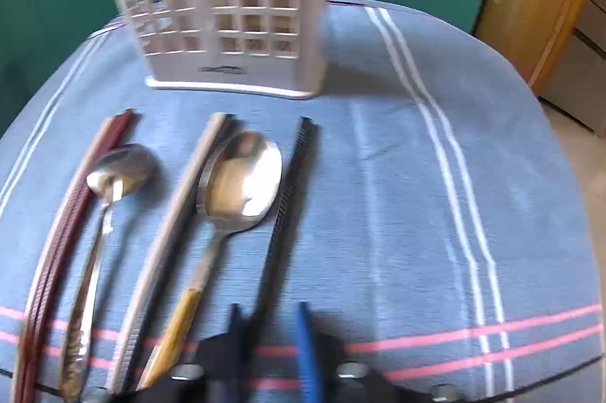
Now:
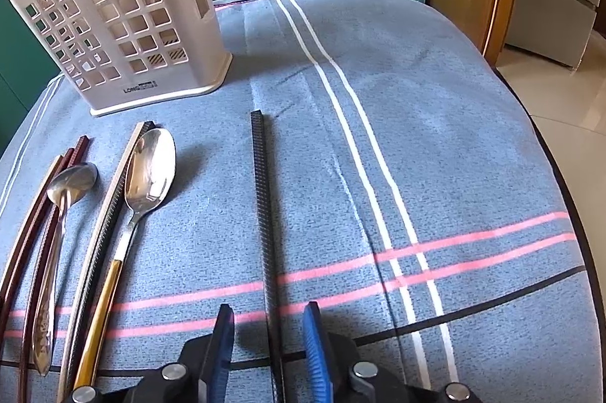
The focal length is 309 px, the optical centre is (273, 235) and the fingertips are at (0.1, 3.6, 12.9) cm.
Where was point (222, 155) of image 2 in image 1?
[324, 183]
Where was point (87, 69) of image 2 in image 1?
[164, 31]
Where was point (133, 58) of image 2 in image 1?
[228, 35]
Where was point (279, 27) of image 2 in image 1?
[378, 46]
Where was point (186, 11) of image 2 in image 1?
[312, 2]
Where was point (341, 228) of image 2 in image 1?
[445, 297]
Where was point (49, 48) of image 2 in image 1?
out of view
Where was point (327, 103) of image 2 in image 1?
[432, 151]
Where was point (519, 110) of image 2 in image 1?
[581, 197]
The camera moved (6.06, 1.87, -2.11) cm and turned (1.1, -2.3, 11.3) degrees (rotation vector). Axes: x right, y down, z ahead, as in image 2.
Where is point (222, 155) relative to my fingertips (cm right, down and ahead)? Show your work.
Match in image 1: (324, 183)
Lens distortion: small
With the camera's turn undone = (324, 183) rotated by (-1.1, 2.3, -11.3) degrees = (326, 178)
Shift in x = 326 - 222 = 104 px
Pixels from centre = 326 - 273 = 53 px
Depth = (focal length · move right - pixels from centre · move ahead) / shift = (309 · 6.06 - 53 · (-2.11)) / 104 = (1872.54 - (-111.83)) / 104 = 1984.37 / 104 = 19.1 cm
Right of the camera ≈ -3.2 cm
Down from the camera ≈ -5.1 cm
Offset = (right, down, depth) - fingertips = (-3.2, -5.1, 19.1) - (0.1, 3.6, 12.9) = (-3.3, -8.7, 6.2) cm
Would the fingertips close on that exact spot? no
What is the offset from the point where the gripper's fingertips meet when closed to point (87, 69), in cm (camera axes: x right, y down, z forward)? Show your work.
Match in image 1: (164, 31)
Lens distortion: too large to triangulate
Depth by eye ≈ 19.3 cm
Right of the camera ≈ -15.3 cm
Down from the camera ≈ -13.8 cm
Offset = (right, down, depth) - fingertips = (-15.3, -13.8, 19.3) - (0.1, 3.6, 12.9) = (-15.4, -17.4, 6.4) cm
Would the fingertips close on that exact spot? no
